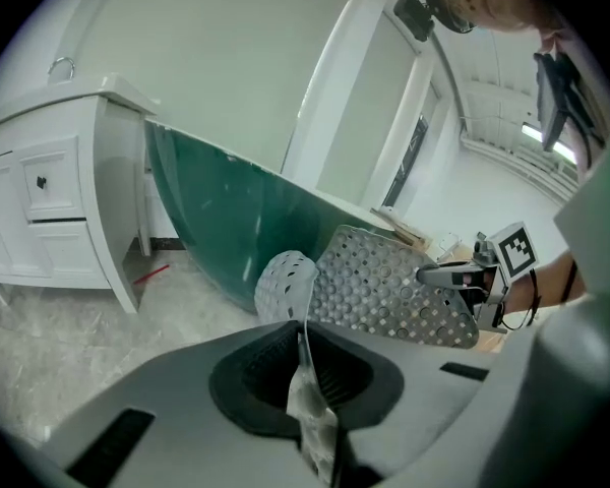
Seen from the camera, the spot at pixel <408, 132> lies at a depth of 1.24 m.
The camera's distance to the spot at pixel <413, 159> comes out to 1.95 m.
Along the camera's viewing axis, the spot at pixel <382, 117> is 1.21 m out.
From the lens, the spot at pixel <349, 122> is about 1.10 m away.
